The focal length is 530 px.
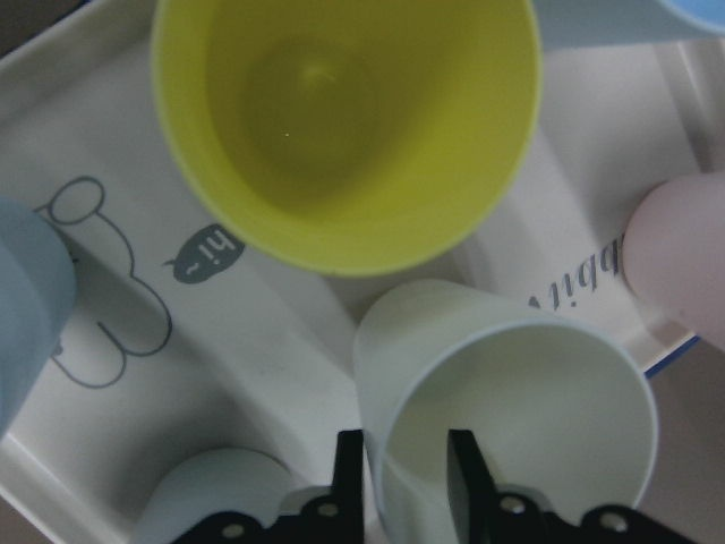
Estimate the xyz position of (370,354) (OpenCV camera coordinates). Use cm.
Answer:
(0.2, 2.5, 16.7)

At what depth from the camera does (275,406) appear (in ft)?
0.669

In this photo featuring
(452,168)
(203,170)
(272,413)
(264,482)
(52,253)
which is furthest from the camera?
(272,413)

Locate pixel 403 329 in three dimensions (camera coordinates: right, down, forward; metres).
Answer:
(0.012, 0.017, 0.160)

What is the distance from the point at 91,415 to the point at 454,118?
16.2 cm

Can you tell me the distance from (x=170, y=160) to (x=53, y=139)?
0.035m

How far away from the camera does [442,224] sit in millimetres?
121

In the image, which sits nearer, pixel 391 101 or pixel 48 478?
pixel 391 101

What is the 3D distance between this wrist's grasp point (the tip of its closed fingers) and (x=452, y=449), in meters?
0.020

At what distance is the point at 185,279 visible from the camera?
18.6 centimetres

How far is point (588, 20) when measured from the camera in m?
0.138

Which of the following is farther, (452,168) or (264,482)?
(264,482)

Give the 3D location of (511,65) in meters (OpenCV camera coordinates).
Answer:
(0.032, -0.046, 0.115)

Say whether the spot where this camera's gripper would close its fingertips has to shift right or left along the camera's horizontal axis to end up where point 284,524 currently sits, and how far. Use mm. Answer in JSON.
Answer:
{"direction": "left", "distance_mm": 30}

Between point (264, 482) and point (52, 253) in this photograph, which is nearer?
point (52, 253)

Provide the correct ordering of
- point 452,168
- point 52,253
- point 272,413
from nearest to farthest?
point 452,168 → point 52,253 → point 272,413

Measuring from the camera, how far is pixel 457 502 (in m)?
0.144

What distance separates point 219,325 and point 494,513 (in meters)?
0.119

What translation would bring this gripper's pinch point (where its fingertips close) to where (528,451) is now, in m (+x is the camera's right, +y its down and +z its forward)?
(0.042, 0.002, 0.016)

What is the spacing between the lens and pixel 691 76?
20.8 cm

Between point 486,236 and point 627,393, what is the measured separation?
0.268 ft

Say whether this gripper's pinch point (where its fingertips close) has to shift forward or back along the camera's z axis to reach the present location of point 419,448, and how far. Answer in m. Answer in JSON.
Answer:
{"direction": "forward", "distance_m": 0.031}

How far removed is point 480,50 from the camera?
122 mm

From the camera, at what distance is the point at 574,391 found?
6.47 inches

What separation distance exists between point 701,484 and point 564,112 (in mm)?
202

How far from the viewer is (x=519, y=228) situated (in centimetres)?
20.8

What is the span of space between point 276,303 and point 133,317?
50mm
